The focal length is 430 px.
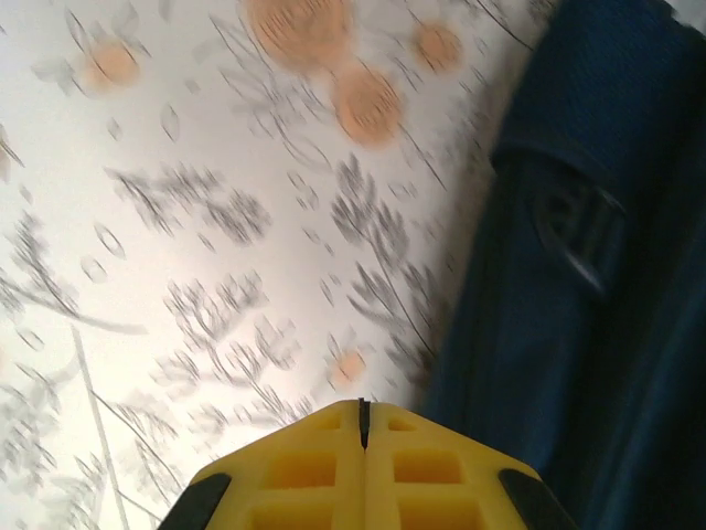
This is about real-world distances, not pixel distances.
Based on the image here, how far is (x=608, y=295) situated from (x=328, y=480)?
12.1 centimetres

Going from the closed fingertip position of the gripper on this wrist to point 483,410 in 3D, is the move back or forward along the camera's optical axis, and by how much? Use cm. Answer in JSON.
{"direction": "forward", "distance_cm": 5.6}

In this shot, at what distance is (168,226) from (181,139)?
31 millimetres

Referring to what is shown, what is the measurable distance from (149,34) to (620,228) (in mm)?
176

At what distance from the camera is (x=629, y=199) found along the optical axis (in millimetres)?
162

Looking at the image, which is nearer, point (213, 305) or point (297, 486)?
point (297, 486)

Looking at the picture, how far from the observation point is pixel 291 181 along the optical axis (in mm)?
162

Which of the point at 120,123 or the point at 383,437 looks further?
the point at 120,123

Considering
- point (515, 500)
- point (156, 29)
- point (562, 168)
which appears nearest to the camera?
point (515, 500)

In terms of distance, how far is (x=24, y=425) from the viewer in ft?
0.474

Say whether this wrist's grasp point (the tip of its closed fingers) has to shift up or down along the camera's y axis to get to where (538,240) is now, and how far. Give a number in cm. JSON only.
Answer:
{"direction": "up", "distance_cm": 4.3}

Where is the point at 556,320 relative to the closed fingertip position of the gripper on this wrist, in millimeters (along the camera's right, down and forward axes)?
(67, -15, 53)

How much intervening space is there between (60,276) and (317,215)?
0.296 feet

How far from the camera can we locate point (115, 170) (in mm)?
143

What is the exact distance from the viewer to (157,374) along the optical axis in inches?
6.14

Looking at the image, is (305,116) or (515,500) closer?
(515,500)

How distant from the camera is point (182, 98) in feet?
0.479

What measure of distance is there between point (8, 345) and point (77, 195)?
0.054 metres

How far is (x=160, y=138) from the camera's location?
0.146 meters

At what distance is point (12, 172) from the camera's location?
13.4 centimetres

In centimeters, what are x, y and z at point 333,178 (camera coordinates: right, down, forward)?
(-0.9, -3.4, 16.7)

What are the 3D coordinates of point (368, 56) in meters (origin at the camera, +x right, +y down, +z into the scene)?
(0.005, -0.081, 0.165)

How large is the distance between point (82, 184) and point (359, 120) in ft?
0.328

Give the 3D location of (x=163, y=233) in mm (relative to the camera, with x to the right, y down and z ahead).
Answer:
(-68, -11, 150)

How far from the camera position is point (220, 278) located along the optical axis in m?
0.159

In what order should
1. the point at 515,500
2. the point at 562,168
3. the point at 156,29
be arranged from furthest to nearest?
the point at 562,168, the point at 156,29, the point at 515,500

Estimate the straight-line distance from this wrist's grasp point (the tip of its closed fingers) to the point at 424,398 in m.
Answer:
0.108
